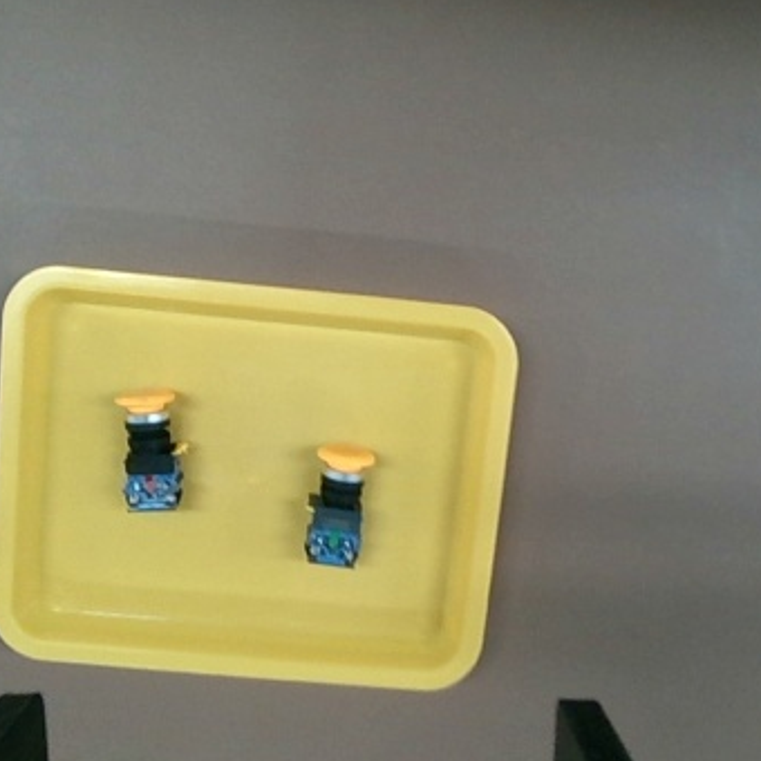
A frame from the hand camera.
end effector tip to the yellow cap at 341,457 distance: 16.4 in
